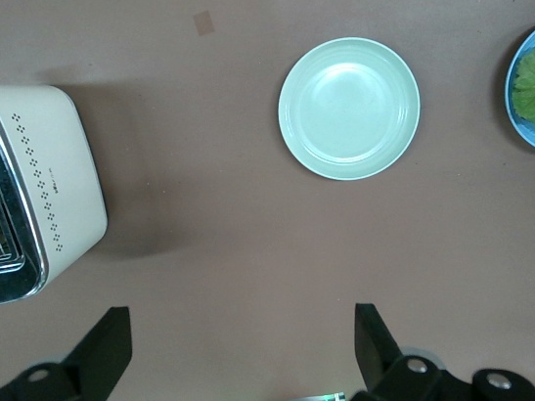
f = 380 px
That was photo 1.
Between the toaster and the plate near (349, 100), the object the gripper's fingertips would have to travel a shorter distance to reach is the toaster.
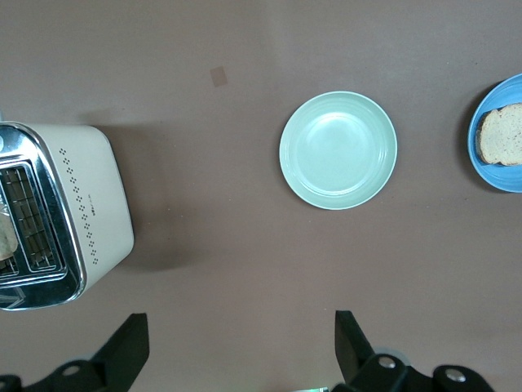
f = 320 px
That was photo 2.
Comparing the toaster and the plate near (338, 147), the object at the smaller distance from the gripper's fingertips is the toaster.
